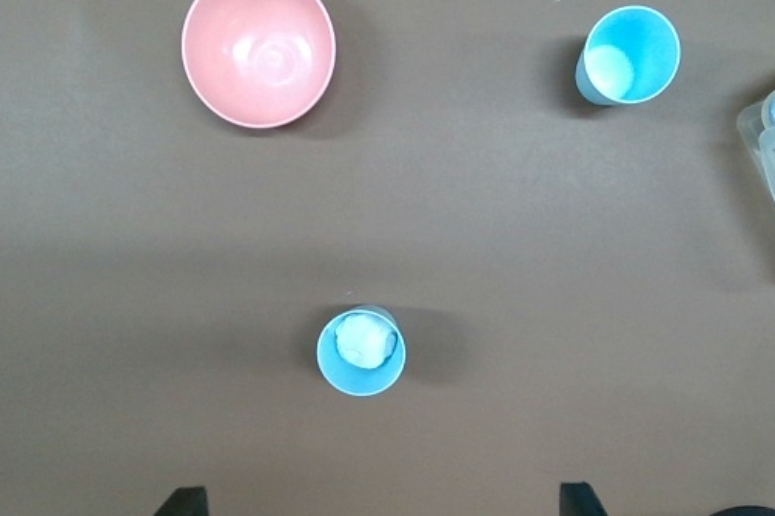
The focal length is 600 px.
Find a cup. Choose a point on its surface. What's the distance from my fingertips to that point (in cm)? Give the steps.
Where the fingertips would meet: at (386, 492), depth ≈ 16.4 cm
Cup: at (629, 57), depth ≈ 54.0 cm
Ahead = object depth - fingertip depth = 54.0 - 16.4 = 37.6 cm
Right of the fingertips ≈ 19.6 cm
Down from the fingertips ≈ -25.8 cm
Straight-line distance = √(ahead² + right² + down²) = √(37.6² + 19.6² + (-25.8)²) = 49.6 cm
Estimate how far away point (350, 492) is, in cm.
61.6
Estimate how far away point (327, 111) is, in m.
0.564
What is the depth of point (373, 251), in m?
0.581
